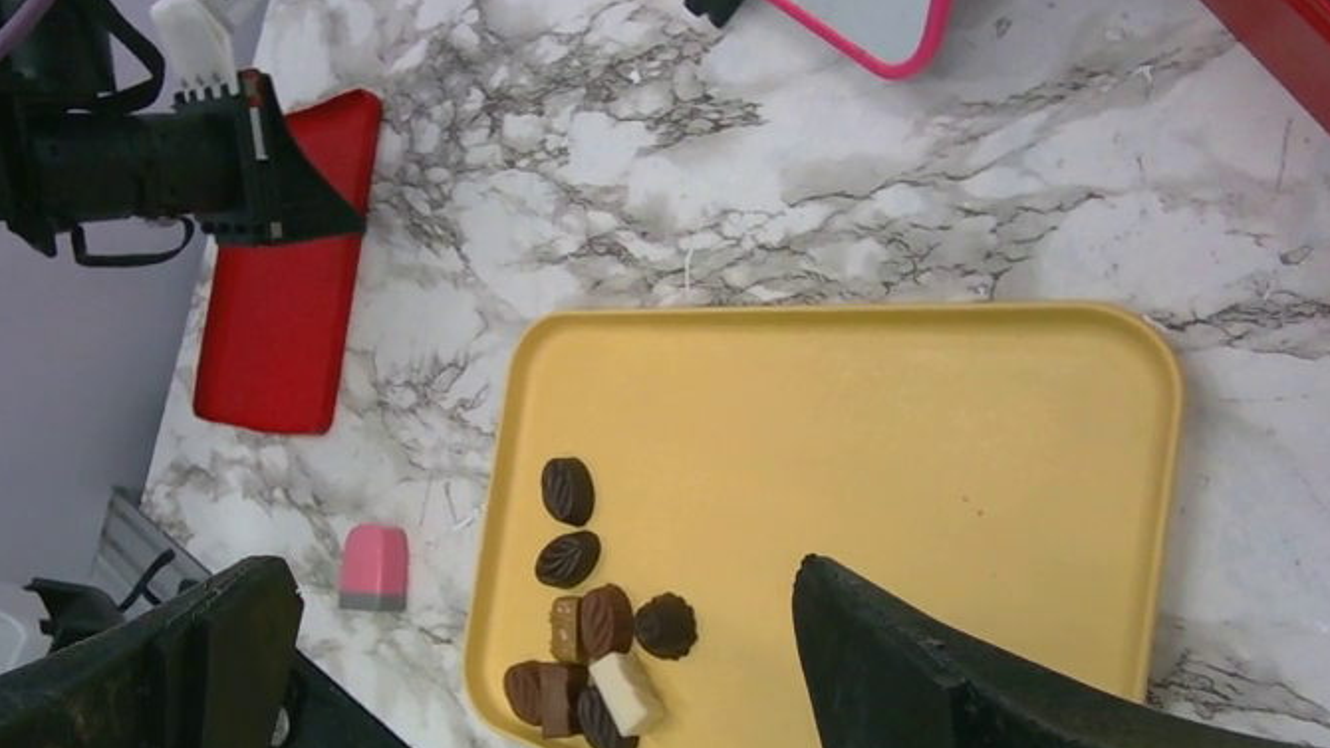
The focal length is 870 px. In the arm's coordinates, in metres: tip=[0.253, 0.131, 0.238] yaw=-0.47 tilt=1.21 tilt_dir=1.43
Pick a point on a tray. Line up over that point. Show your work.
Tray: at (933, 443)
Where the gripper would land: (961, 605)
Offset right in the picture ≈ -0.003 m
Offset up in the picture ≈ 0.061 m
Picture right, in the arm's axes = (cos(yaw), sin(yaw)) = (cos(-0.47), sin(-0.47)) = (0.892, -0.453)
Picture up, in the arm's axes = (-sin(yaw), cos(yaw)) = (0.453, 0.892)
Move = offset right · picture right + offset up · picture up = -0.003 · (0.892, -0.453) + 0.061 · (0.453, 0.892) = (0.025, 0.056) m
New position = tip + move = (0.253, 0.131) + (0.025, 0.056) = (0.278, 0.187) m
Distance to move = √(0.025² + 0.056²) = 0.061 m
Already lined up (within 0.02 m)? 0.061 ≥ 0.02, so no
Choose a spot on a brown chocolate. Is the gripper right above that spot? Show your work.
Brown chocolate: at (606, 608)
Where the gripper would land: (961, 605)
Offset right in the picture ≈ -0.156 m
Offset up in the picture ≈ 0.004 m
Picture right, in the arm's axes = (cos(yaw), sin(yaw)) = (cos(-0.47), sin(-0.47)) = (0.892, -0.453)
Picture up, in the arm's axes = (-sin(yaw), cos(yaw)) = (0.453, 0.892)
Move = offset right · picture right + offset up · picture up = -0.156 · (0.892, -0.453) + 0.004 · (0.453, 0.892) = (-0.137, 0.074) m
New position = tip + move = (0.253, 0.131) + (-0.137, 0.074) = (0.116, 0.205) m
Distance to move = √((-0.137)² + 0.074²) = 0.156 m
Lined up (within 0.02 m)? 0.156 ≥ 0.02, so no
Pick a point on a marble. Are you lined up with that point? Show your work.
Marble: at (640, 157)
Where the gripper would land: (961, 605)
Offset right in the picture ≈ -0.134 m
Offset up in the picture ≈ 0.233 m
Picture right, in the arm's axes = (cos(yaw), sin(yaw)) = (cos(-0.47), sin(-0.47)) = (0.892, -0.453)
Picture up, in the arm's axes = (-sin(yaw), cos(yaw)) = (0.453, 0.892)
Move = offset right · picture right + offset up · picture up = -0.134 · (0.892, -0.453) + 0.233 · (0.453, 0.892) = (-0.014, 0.269) m
New position = tip + move = (0.253, 0.131) + (-0.014, 0.269) = (0.239, 0.400) m
Distance to move = √((-0.014)² + 0.269²) = 0.269 m
Lined up (within 0.02 m)? 0.269 ≥ 0.02, so no
